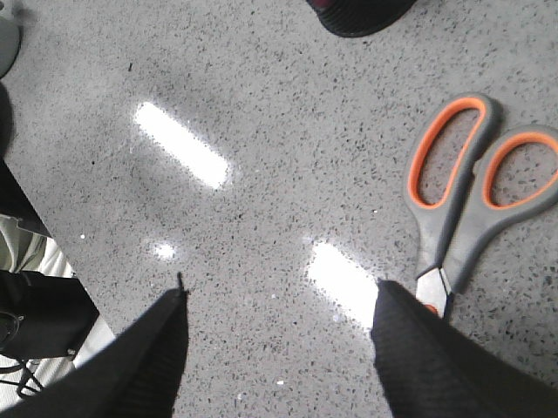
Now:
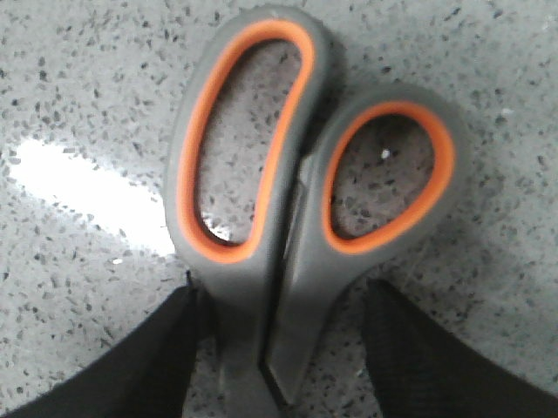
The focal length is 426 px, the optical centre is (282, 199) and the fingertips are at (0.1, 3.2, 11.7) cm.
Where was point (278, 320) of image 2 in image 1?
[450, 247]
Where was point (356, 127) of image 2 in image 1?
[509, 146]
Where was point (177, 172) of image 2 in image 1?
[410, 167]
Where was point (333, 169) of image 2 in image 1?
[493, 166]
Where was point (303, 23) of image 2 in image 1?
[482, 98]
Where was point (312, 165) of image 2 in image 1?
[480, 163]
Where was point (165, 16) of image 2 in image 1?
[418, 103]
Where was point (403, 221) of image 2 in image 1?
[533, 195]
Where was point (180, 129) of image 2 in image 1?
[414, 149]
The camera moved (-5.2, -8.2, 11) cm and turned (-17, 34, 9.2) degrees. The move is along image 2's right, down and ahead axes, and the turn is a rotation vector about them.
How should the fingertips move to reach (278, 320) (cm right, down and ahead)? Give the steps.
Same point in image 1: (450, 247)
Lens distortion: small
Corrected for the turn = (450, 247) rotated by (17, -34, -9.2) degrees = (182, 111)
Disparity in y = 111 − 320 = -209 px
Pixels from centre = 111 − 199 = -88 px
Depth = (focal length × move down − pixels from centre × move ahead) ÷ disparity = (426 × (-8.2) − (-88) × 11) ÷ (-209) = (-3493.2 − (-968)) ÷ (-209) = -2525.2 ÷ (-209) = 12.1 cm
Right of the camera = (x − centre x) × depth ÷ focal length = (278 − 282) × 12.1 ÷ 426 = -0.1 cm
Down from the camera = (y − centre y) × depth ÷ focal length = (320 − 199) × 12.1 ÷ 426 = 3.4 cm
Offset = (right, down, depth) − fingertips = (-0.1, 3.4, 12.1) − (0.1, 3.2, 11.7) = (-0.2, 0.2, 0.4) cm
Between the fingers? yes
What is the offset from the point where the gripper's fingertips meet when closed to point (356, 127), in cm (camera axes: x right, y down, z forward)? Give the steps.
Same point in image 1: (509, 146)
Lens distortion: small
Corrected for the turn = (509, 146) rotated by (17, -34, -9.2) degrees = (223, 4)
Disparity in x = 223 − 356 = -133 px
Pixels from centre = 223 − 282 = -59 px
Depth = (focal length × move right − pixels from centre × move ahead) ÷ disparity = (426 × (-5.2) − (-59) × 11) ÷ (-133) = (-2215.2 − (-649)) ÷ (-133) = -1566.2 ÷ (-133) = 11.8 cm
Right of the camera = (x − centre x) × depth ÷ focal length = (356 − 282) × 11.8 ÷ 426 = 2.0 cm
Down from the camera = (y − centre y) × depth ÷ focal length = (127 − 199) × 11.8 ÷ 426 = -2.0 cm
Offset = (right, down, depth) − fingertips = (2.0, -2.0, 11.8) − (0.1, 3.2, 11.7) = (1.9, -5.2, 0.1) cm
Between the fingers? no
